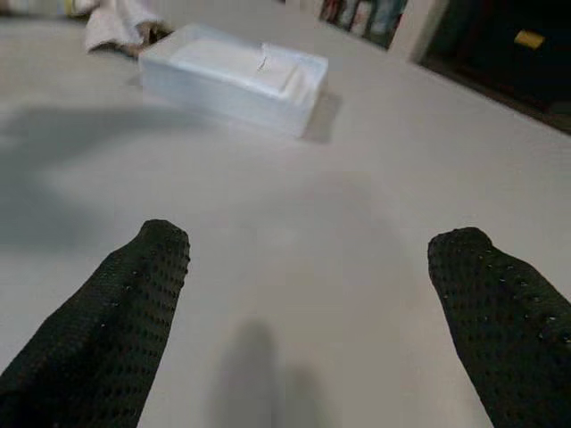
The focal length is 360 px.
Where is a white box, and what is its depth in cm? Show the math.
Location: (234, 74)
Opposite edges: (143, 52), (317, 99)
Apparent size = sqrt((317 - 143)^2 + (99 - 52)^2) = 180 px
Real size ≈ 15.4 cm
Depth = focal length * real size / apparent size = 360 * 15.4 / 180 = 30.8 cm
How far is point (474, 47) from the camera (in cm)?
88.7
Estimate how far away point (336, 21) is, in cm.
109.8
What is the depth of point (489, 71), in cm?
88.6
